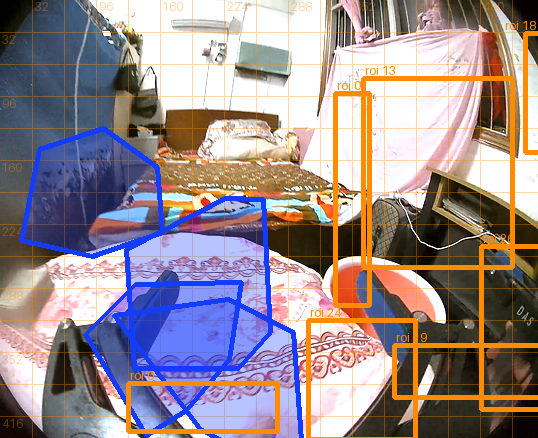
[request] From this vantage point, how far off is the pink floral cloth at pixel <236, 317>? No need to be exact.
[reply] 22 cm.
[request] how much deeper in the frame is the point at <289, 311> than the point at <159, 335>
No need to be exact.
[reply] 6 cm.
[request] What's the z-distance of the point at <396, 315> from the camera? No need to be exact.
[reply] 6 cm.
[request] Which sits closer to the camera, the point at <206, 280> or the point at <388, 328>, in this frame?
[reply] The point at <388, 328>.
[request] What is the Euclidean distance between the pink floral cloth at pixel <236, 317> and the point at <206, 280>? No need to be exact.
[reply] 7 cm.
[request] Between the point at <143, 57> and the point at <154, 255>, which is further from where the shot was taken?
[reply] The point at <143, 57>.
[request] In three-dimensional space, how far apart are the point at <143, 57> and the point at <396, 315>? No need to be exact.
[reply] 296 cm.
